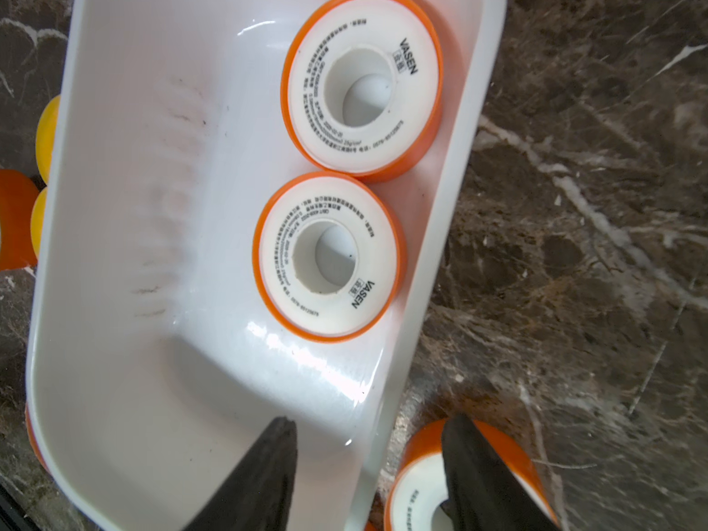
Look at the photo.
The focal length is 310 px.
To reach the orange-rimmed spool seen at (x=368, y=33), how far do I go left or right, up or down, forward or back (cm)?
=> 0.1 to the left, then 10.9 up, then 9.0 forward
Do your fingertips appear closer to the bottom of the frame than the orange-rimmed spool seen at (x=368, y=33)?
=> yes
